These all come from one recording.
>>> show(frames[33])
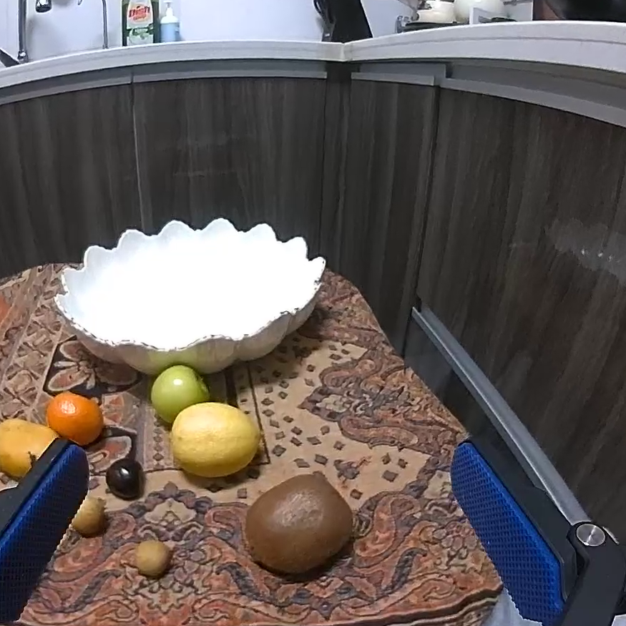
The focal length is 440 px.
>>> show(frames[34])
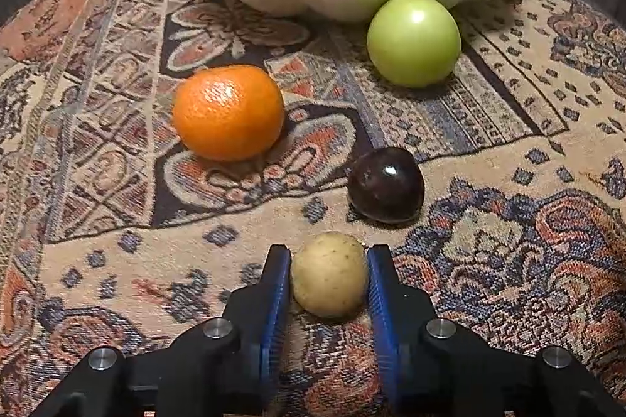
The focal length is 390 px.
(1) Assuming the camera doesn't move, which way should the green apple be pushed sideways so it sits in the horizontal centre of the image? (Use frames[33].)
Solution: Right.
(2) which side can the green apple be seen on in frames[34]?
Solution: Right.
